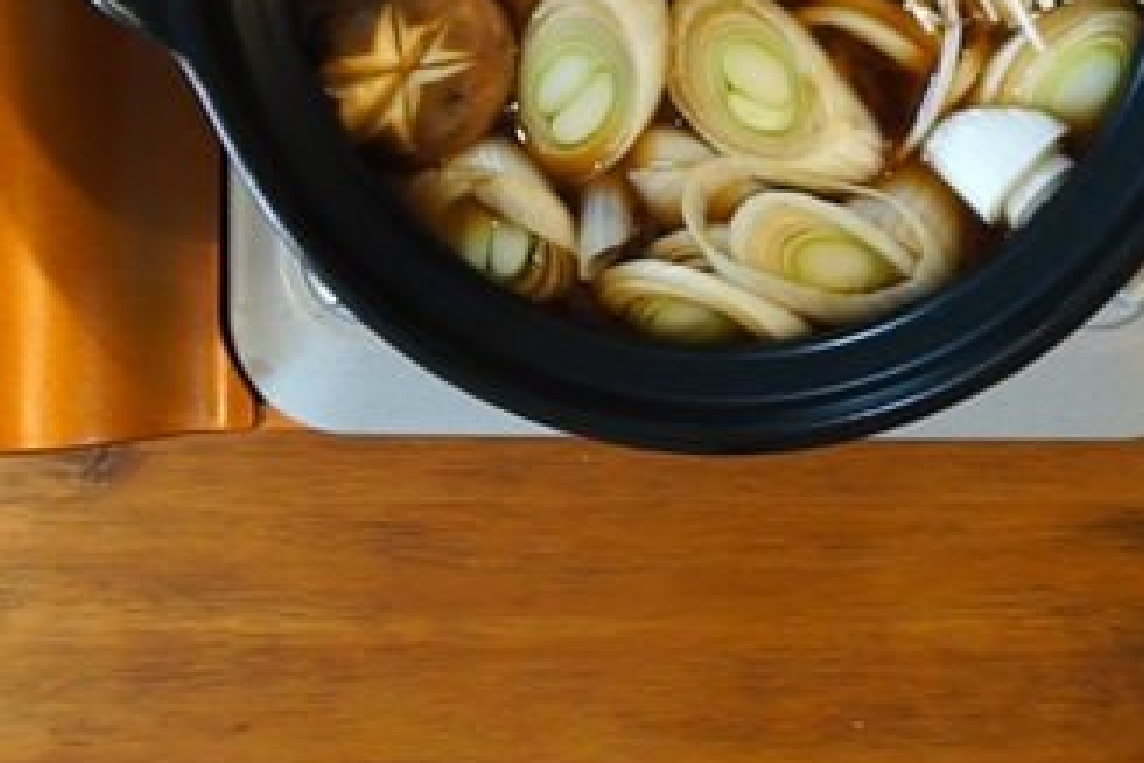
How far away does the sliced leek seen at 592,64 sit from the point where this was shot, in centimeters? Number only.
70.5
